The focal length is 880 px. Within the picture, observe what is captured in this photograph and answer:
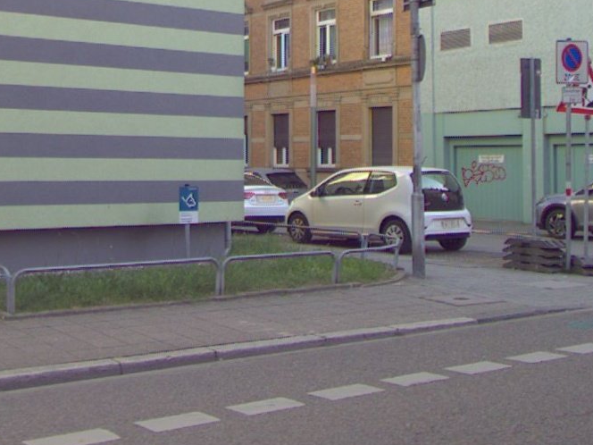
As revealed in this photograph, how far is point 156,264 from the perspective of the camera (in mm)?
9778

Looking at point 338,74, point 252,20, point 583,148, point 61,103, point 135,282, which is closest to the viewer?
point 135,282

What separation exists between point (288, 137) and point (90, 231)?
69.0 ft

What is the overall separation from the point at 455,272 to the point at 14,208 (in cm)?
577

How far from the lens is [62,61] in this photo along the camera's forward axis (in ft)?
34.3

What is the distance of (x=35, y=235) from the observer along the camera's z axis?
1056 cm

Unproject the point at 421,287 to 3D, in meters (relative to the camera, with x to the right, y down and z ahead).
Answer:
(1.34, 0.68, 10.64)

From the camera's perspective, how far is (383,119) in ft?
94.9

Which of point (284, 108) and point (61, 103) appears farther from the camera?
point (284, 108)

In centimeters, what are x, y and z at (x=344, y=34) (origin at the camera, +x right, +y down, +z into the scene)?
(151, -597, 2962)

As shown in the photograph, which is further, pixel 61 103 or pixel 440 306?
pixel 61 103

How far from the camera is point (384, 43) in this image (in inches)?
1145

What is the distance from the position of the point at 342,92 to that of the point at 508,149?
602cm

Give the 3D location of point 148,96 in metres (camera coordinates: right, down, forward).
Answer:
(-1.92, -1.58, 11.38)

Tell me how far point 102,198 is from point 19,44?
217 centimetres

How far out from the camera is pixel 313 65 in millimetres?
30456

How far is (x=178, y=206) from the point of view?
1115 cm

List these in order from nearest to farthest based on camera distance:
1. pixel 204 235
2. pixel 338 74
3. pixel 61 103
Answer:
pixel 61 103
pixel 204 235
pixel 338 74

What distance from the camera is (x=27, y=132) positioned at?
10.2 metres

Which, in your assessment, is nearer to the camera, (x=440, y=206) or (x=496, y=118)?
(x=440, y=206)

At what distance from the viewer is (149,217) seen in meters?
11.7

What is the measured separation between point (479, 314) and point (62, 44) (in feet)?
18.1

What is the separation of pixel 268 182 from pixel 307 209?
8.06ft
